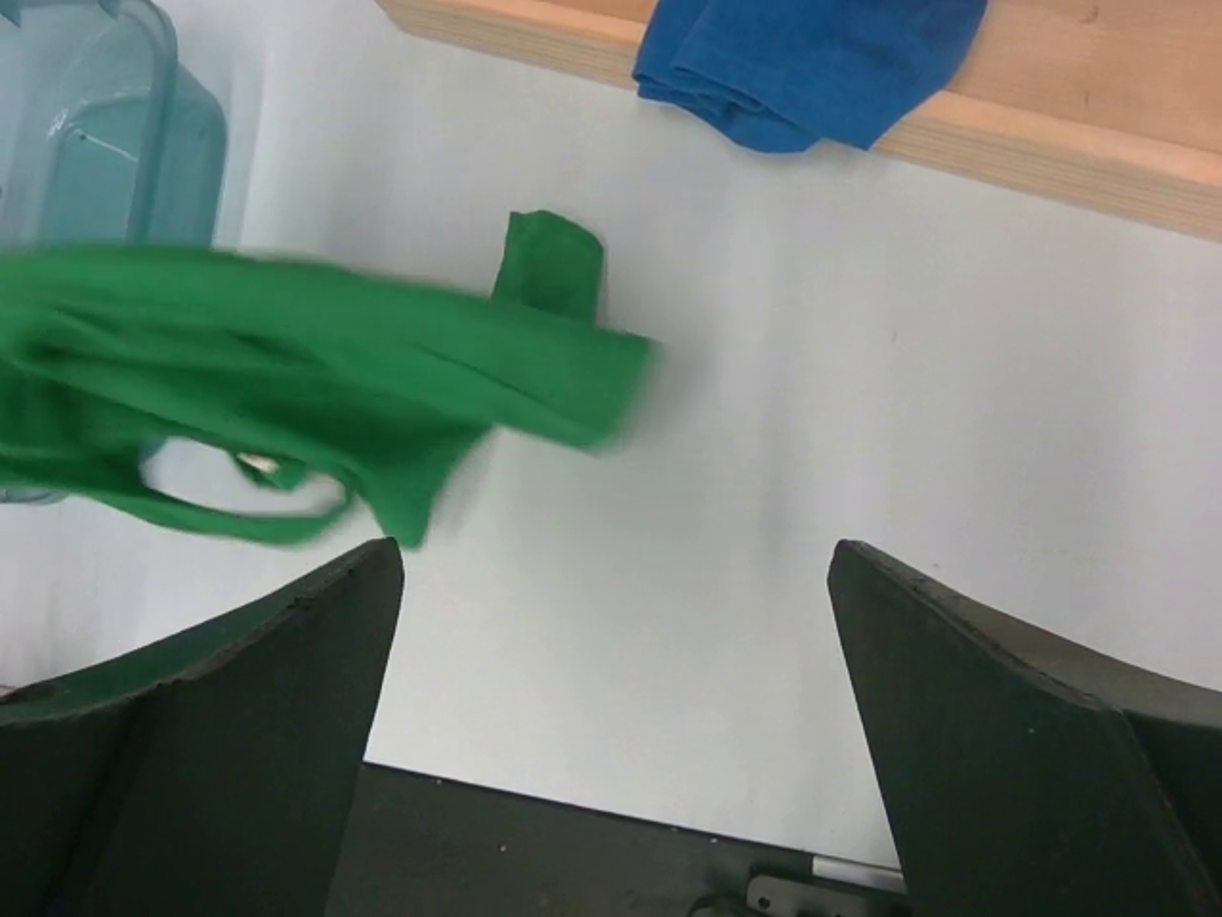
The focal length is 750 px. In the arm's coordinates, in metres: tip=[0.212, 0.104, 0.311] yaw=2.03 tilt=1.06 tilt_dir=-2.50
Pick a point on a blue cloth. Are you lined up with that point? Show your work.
Blue cloth: pixel (783, 75)
Spot straight below the gripper: (779, 561)
Offset right in the picture: about 0.022 m
Offset up in the picture: about 0.247 m
Picture right, in the arm's axes = (cos(yaw), sin(yaw)) = (cos(2.03), sin(2.03)) = (-0.443, 0.896)
Picture up, in the arm's axes = (-sin(yaw), cos(yaw)) = (-0.896, -0.443)
Move = offset right * picture right + offset up * picture up = 0.022 * (-0.443, 0.896) + 0.247 * (-0.896, -0.443) = (-0.231, -0.090) m
Goal = tip + move = (0.212, 0.104) + (-0.231, -0.090) = (-0.019, 0.014) m
Length of the move = sqrt((-0.231)^2 + (-0.090)^2) = 0.248 m
Lined up (within 0.02 m)? 0.248 >= 0.02, so no
